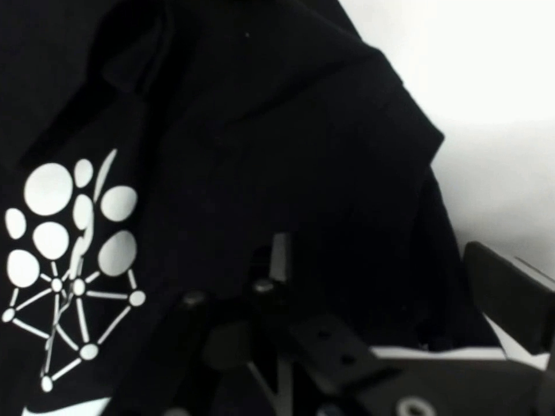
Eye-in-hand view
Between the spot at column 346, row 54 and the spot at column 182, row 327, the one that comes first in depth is the spot at column 182, row 327.
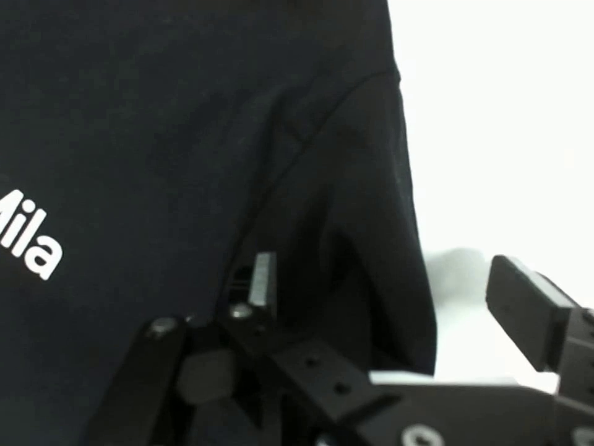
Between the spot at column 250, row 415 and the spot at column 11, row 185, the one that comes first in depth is the spot at column 250, row 415.
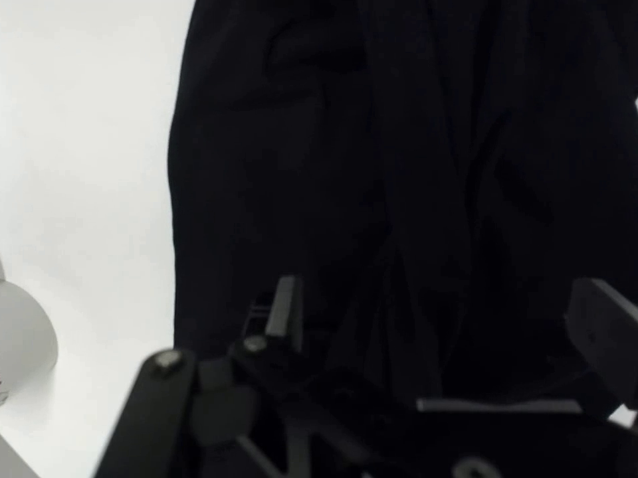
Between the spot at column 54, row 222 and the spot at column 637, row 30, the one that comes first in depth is the spot at column 637, row 30.
